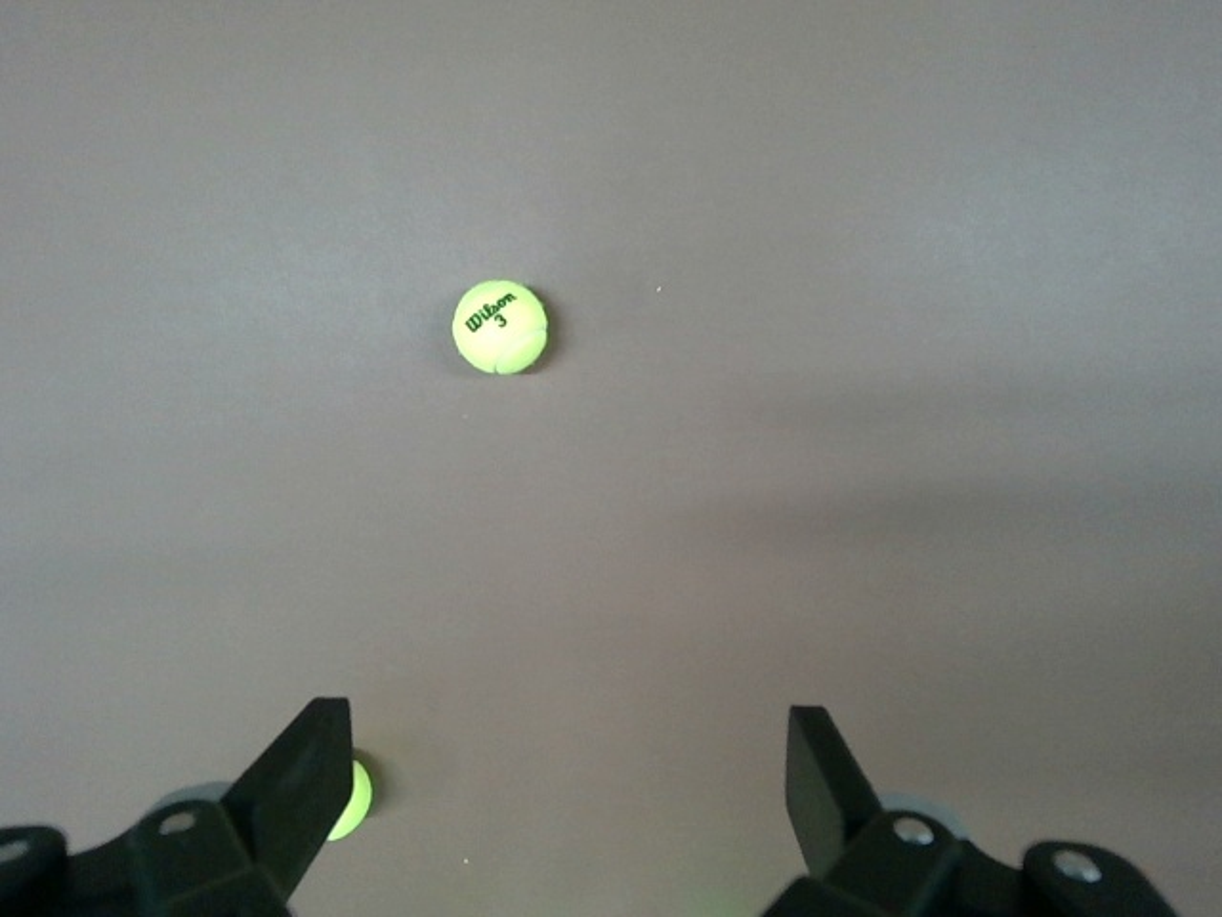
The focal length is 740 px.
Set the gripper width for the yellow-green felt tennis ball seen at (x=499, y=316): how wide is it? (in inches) Looks like 2.6 inches.
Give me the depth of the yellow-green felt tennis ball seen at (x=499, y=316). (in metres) Estimated at 0.519 metres.
